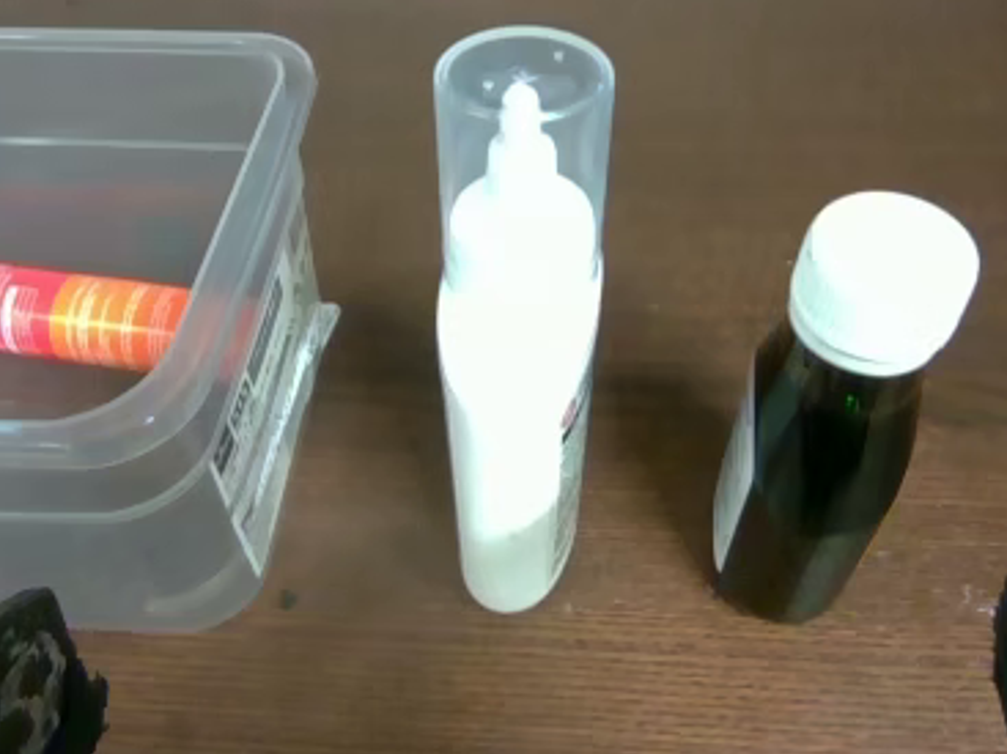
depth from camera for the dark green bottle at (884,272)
About 15.4 centimeters.
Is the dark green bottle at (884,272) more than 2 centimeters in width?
Yep.
